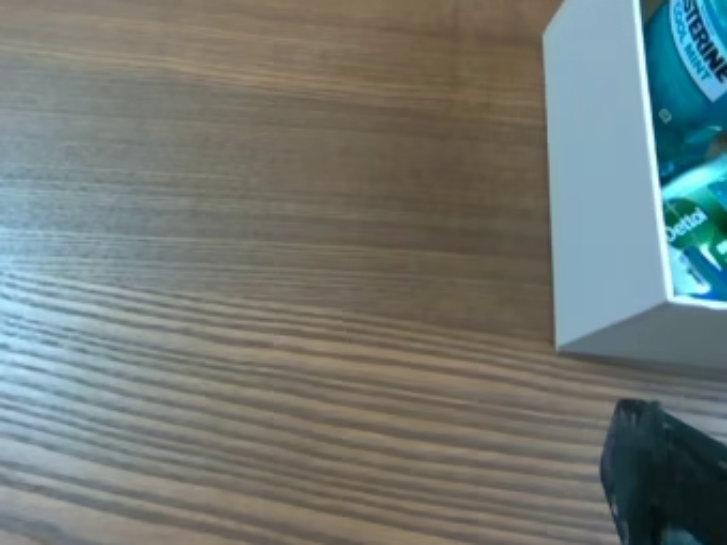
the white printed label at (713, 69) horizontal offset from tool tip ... right: 0.19 metres
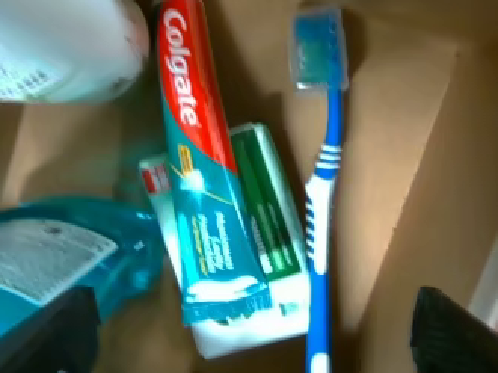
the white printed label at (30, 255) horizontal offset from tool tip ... left: 0.07 metres
